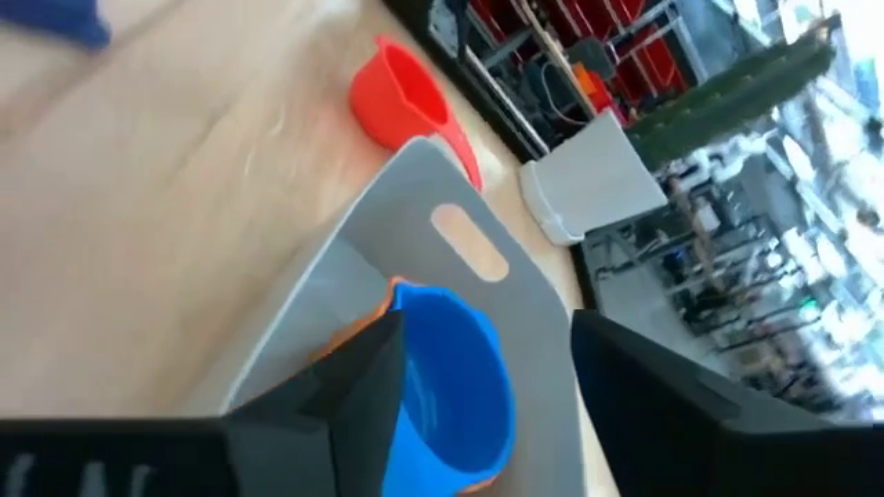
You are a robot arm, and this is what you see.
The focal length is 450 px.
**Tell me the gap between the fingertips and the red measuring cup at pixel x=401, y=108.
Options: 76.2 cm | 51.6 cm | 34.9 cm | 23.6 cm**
23.6 cm

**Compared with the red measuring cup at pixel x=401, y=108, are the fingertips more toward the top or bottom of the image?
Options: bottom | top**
bottom

